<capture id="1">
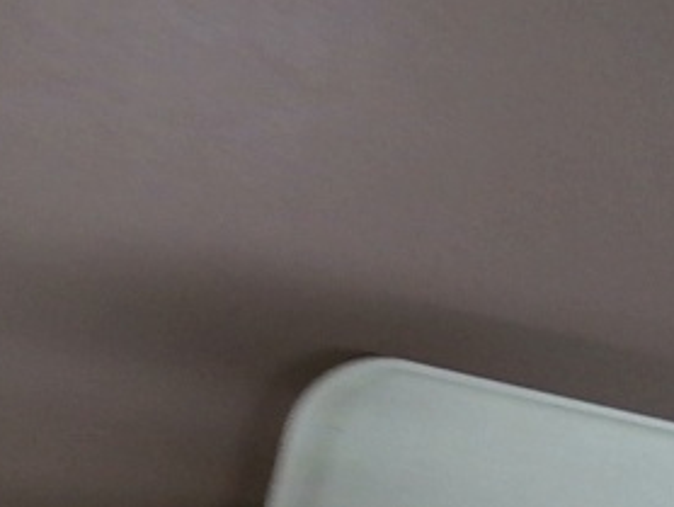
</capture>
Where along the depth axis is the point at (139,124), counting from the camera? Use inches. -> ~12.6 inches.
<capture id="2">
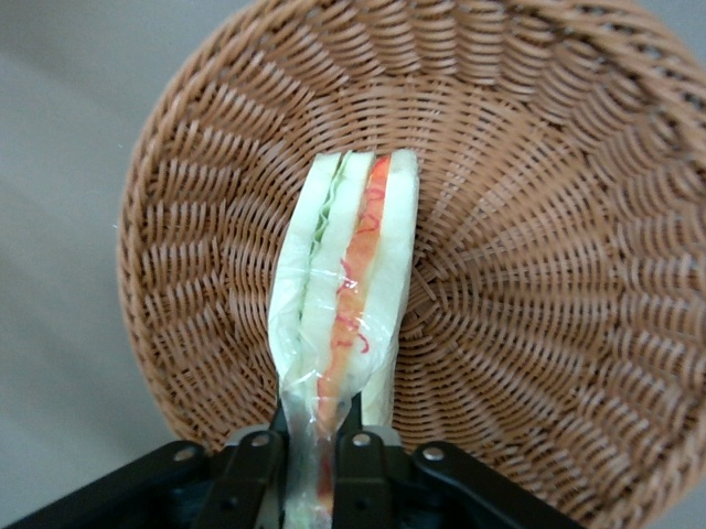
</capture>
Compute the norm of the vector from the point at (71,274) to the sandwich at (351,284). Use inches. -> ~9.9 inches.
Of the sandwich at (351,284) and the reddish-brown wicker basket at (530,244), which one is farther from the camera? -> The reddish-brown wicker basket.
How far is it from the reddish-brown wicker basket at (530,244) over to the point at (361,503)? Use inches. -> ~6.4 inches.
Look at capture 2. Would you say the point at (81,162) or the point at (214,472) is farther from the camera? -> The point at (81,162).
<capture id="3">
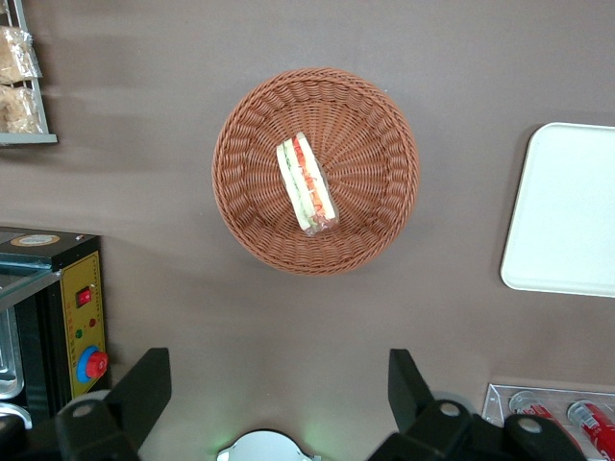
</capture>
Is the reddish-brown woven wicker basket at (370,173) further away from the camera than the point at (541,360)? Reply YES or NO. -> NO.
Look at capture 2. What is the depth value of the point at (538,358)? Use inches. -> ~8.8 inches.
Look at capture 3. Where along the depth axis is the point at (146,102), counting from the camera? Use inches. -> ~22.2 inches.
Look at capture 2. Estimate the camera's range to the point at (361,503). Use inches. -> ~3.4 inches.
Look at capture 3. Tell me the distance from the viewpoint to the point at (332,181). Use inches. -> ~22.5 inches.
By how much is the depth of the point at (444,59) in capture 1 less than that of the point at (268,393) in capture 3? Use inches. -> 14.3 inches.
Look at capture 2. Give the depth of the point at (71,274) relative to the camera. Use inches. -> ~11.9 inches.
